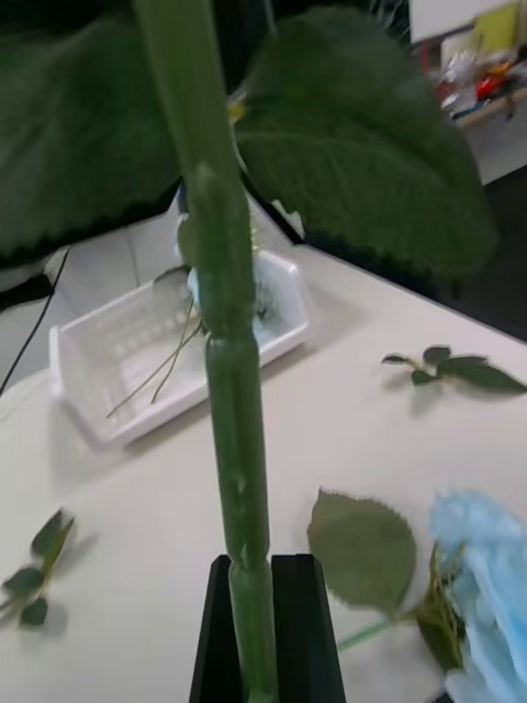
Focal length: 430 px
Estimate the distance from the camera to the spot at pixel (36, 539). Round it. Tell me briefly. Maybe 51cm.
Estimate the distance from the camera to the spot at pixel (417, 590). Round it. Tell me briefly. Maybe 33cm.
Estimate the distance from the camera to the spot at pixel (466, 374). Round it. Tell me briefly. Maybe 49cm.
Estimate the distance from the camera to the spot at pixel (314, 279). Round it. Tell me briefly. Maybe 83cm.
